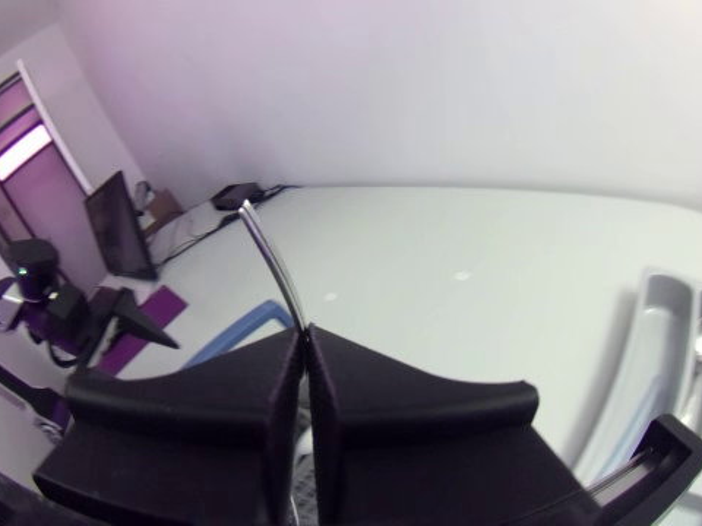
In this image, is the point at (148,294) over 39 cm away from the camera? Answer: yes
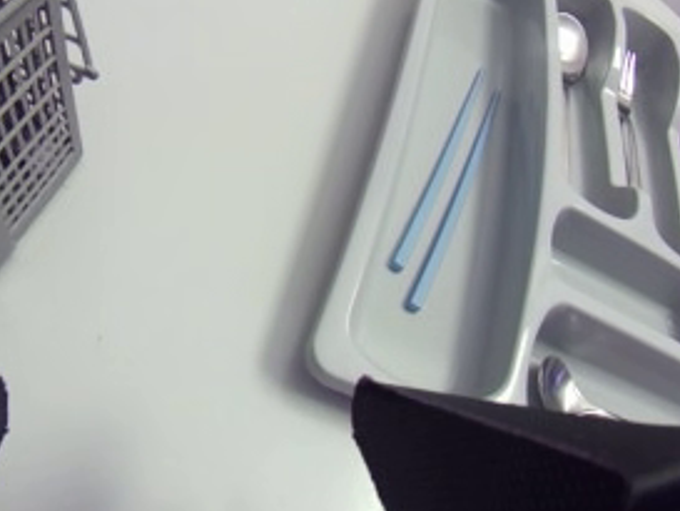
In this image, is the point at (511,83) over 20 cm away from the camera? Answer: yes
